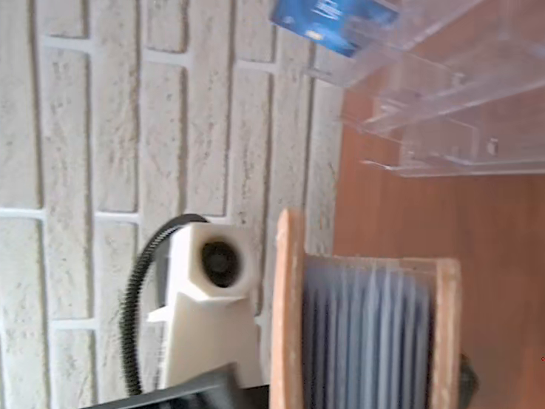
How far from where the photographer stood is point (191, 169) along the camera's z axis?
56.9 cm

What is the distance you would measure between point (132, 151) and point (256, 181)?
12.9cm

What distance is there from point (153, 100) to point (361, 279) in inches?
20.21

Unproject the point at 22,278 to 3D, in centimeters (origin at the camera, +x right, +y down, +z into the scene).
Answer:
(-25.2, 7.6, 56.1)

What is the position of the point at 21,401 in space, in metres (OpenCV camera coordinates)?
(-0.268, 0.204, 0.571)

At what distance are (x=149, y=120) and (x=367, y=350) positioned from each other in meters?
0.517

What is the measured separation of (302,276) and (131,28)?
1.715 ft

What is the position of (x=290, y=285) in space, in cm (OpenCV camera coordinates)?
(0.3, 1.2, 7.6)

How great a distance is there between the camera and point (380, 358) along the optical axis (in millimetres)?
71

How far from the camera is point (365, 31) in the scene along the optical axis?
27.0 centimetres

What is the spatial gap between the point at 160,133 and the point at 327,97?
0.598 feet

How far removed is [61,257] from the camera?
56.3 centimetres

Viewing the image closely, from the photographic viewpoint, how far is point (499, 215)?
0.212 meters

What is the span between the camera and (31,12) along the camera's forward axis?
0.544m

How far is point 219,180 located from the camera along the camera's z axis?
573mm

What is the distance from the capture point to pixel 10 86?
546mm

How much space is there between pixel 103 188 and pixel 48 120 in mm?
76

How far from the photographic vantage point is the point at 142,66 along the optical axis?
1.826 ft
